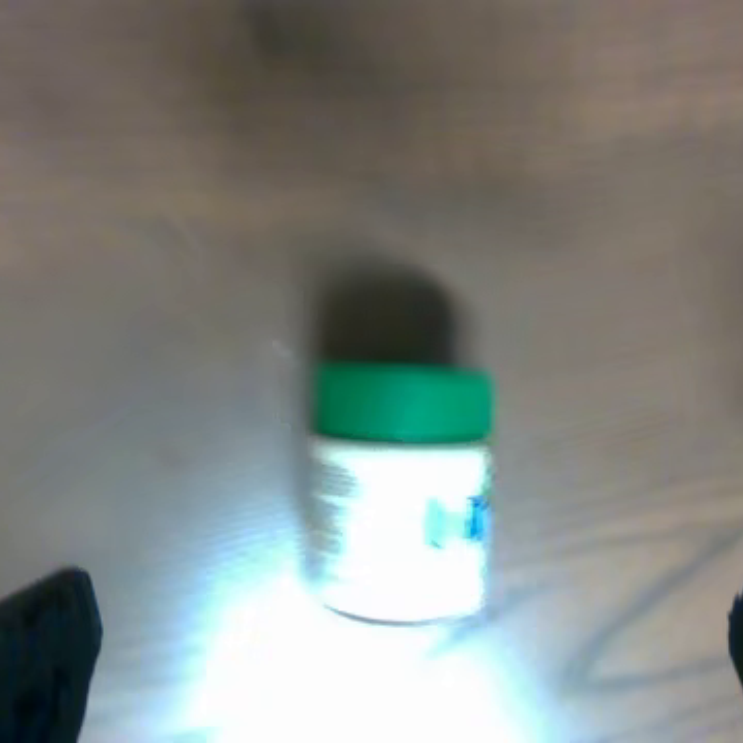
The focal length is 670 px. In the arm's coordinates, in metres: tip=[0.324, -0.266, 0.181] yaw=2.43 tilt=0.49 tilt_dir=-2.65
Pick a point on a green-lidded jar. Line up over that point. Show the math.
Green-lidded jar: at (401, 413)
Going straight down, the gripper lands at: (332, 470)
Gap right in the picture ≈ 0.022 m
Gap up in the picture ≈ 0.020 m
Picture right, in the arm's axes = (cos(yaw), sin(yaw)) = (cos(2.43), sin(2.43)) = (-0.757, 0.653)
Picture up, in the arm's axes = (-sin(yaw), cos(yaw)) = (-0.653, -0.757)
Move = gap right · picture right + gap up · picture up = 0.022 · (-0.757, 0.653) + 0.020 · (-0.653, -0.757) = (-0.030, -0.001) m
New position = tip + move = (0.324, -0.266) + (-0.030, -0.001) = (0.294, -0.267) m
Distance to move = √((-0.030)² + (-0.001)²) = 0.030 m
Already lined up (within 0.02 m)? 0.030 ≥ 0.02, so no
